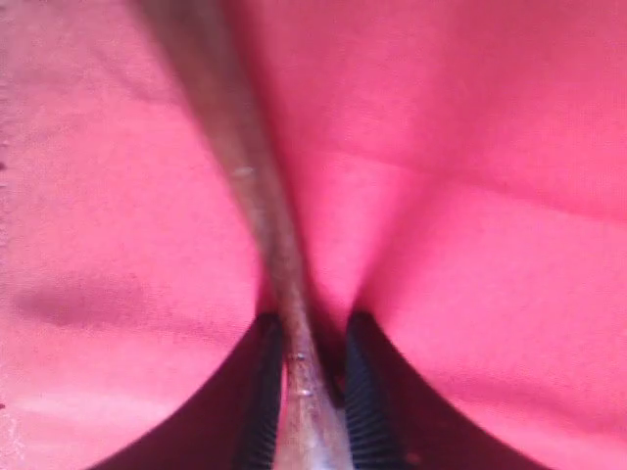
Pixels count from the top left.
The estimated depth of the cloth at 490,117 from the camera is 8.8 cm.
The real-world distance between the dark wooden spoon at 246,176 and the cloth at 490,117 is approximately 4.7 cm.
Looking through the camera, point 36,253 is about 11.0 cm away.
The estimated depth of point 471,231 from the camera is 10.0 cm.
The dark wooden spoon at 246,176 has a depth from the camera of 9.7 cm.
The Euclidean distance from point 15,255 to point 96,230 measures 2.2 cm.
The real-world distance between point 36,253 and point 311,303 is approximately 6.3 cm.
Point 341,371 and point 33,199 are 8.1 cm apart.
